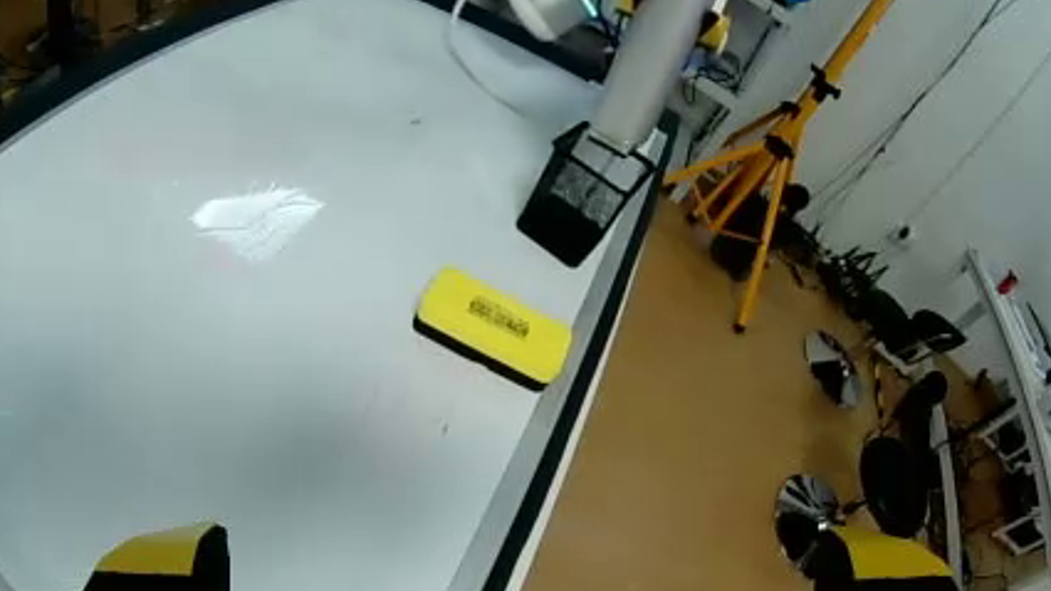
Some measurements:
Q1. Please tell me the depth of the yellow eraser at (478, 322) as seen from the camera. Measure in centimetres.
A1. 36.6

